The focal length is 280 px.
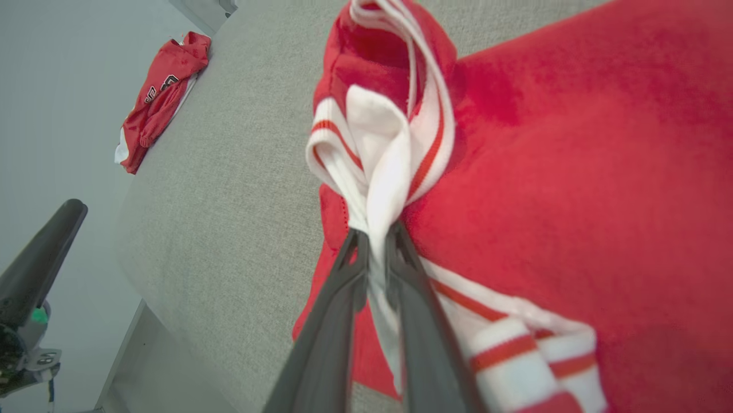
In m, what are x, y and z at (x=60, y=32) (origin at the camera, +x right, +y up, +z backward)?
(-0.714, 0.404, -0.610)

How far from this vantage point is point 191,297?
0.237 m

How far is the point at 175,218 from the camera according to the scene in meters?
0.288

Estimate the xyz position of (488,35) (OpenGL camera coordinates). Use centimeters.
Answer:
(6.9, 9.6, -15.7)

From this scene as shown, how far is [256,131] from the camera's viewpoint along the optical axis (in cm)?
25.1

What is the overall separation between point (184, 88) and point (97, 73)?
524 millimetres

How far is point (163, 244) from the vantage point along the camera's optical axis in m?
0.289

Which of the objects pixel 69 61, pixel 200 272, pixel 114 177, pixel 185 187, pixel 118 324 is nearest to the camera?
pixel 200 272

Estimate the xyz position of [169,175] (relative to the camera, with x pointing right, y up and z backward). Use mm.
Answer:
(-234, 36, -331)

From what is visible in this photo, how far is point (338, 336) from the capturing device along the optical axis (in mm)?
64

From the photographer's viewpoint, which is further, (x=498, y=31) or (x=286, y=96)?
(x=286, y=96)

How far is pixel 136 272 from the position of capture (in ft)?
1.052

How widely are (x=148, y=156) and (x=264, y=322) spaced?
385 millimetres

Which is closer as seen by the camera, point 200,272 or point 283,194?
point 283,194

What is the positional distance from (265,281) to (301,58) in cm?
20.0

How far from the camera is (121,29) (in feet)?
2.296

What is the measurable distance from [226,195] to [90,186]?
0.751 meters

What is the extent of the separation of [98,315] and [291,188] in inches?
41.76

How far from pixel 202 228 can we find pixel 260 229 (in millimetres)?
85

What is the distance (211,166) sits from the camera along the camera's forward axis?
0.903ft

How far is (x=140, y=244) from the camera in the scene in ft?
1.070

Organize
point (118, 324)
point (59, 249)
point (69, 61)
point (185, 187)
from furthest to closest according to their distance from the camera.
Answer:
point (118, 324) > point (69, 61) > point (185, 187) > point (59, 249)

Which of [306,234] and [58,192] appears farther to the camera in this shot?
[58,192]
